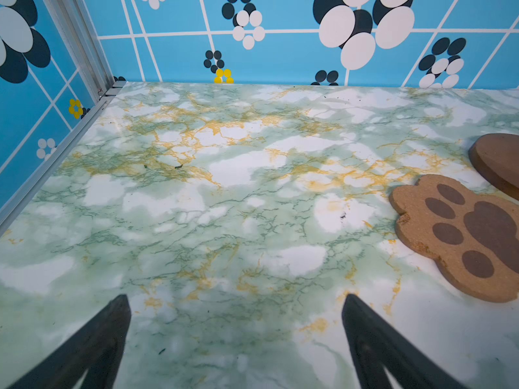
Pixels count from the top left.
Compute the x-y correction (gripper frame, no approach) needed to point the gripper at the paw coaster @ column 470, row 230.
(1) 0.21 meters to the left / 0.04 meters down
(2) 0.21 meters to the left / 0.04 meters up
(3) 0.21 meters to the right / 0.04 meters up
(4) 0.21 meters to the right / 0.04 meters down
4
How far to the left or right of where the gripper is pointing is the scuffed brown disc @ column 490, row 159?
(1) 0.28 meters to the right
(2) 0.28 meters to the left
1
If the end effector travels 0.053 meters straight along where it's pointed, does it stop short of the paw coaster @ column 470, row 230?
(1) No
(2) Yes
2
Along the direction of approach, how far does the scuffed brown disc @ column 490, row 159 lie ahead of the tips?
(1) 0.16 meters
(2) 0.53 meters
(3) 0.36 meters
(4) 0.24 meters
1
